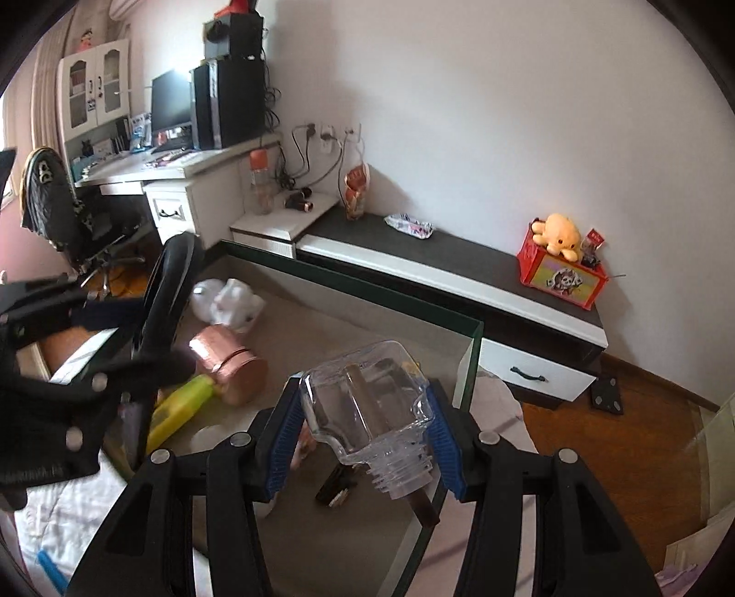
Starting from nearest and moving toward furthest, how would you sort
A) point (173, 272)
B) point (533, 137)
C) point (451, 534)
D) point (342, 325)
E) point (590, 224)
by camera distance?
point (173, 272) < point (451, 534) < point (342, 325) < point (533, 137) < point (590, 224)

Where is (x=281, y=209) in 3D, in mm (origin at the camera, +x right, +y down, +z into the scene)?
(-324, -422, 1049)

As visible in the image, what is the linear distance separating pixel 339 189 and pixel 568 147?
94.8 centimetres

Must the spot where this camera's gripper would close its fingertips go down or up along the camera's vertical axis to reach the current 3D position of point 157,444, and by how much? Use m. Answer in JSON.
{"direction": "down", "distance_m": 0.062}

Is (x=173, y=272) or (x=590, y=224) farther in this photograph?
(x=590, y=224)

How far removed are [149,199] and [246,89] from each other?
56.3cm

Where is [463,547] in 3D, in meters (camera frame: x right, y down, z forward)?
(0.069, 0.159, 0.135)

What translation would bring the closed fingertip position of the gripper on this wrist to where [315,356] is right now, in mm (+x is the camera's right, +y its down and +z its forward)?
(-42, 0, 115)

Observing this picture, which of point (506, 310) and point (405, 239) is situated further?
point (405, 239)

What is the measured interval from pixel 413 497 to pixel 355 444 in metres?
0.03

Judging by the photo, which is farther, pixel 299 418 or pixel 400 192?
pixel 400 192

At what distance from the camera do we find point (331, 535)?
0.14 metres

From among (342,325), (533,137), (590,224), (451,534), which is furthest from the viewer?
(590,224)

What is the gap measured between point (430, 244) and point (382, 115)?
537 mm

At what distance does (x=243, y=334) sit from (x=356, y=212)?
941mm

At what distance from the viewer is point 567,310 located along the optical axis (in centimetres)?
80.8

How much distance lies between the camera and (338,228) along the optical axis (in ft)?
3.42

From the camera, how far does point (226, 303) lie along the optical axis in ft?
0.72

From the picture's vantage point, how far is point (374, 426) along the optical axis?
97 millimetres

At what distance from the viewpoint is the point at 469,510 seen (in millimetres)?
155

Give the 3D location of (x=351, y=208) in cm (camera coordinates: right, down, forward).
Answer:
(-4.2, -42.0, 106.6)

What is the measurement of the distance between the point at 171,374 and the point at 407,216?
3.691ft

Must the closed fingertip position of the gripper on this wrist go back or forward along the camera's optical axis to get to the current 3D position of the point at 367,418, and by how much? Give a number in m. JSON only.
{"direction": "back", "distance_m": 0.030}

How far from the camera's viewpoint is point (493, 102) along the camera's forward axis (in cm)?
69.5

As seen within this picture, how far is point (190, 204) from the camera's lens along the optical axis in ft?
2.48

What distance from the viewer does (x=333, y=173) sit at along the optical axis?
42.68 inches

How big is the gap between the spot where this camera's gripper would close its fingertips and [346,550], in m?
0.12
